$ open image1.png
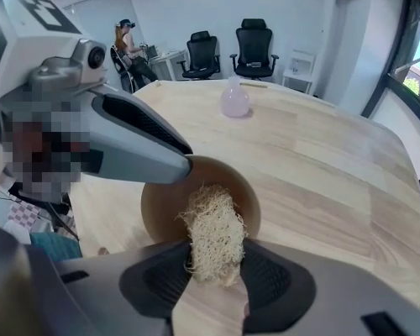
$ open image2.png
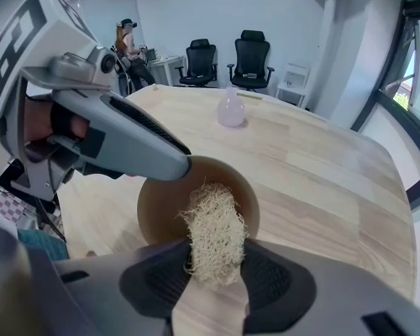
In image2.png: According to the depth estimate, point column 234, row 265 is 7 centimeters from the camera.
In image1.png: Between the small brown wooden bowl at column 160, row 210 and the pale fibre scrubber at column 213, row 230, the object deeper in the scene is the small brown wooden bowl.
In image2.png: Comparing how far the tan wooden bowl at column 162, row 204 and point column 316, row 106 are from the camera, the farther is point column 316, row 106.
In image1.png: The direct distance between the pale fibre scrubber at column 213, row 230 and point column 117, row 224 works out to 22 centimeters.
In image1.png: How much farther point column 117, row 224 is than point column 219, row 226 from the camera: 10 centimeters.
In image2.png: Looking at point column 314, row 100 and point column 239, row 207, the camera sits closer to point column 239, row 207.
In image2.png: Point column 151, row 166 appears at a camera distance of 9 centimeters.
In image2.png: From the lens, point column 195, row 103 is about 46 centimeters away.
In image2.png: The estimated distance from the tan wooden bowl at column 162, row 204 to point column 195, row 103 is 44 centimeters.
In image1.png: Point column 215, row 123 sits 32 centimeters from the camera.
